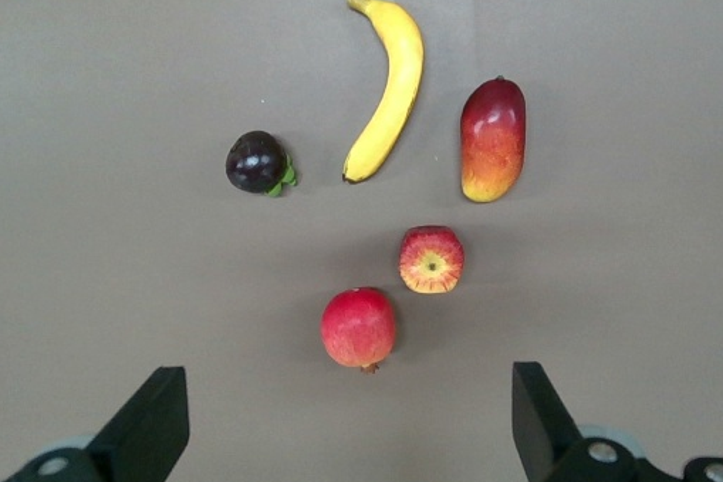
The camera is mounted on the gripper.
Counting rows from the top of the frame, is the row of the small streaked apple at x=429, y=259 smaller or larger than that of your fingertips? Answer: The row number is smaller for the small streaked apple at x=429, y=259.
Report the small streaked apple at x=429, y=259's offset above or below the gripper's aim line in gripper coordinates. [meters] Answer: You'd move 0.057 meters down.
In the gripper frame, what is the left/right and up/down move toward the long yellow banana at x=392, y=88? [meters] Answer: It's 0.014 meters right and 0.106 meters up in the gripper's frame.
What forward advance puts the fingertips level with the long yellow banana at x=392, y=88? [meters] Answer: 0.385 meters ahead.
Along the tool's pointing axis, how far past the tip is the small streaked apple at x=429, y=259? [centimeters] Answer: Close to 36.1 centimeters.
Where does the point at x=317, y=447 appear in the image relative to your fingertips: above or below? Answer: In the image, the point at x=317, y=447 is below the fingertips.
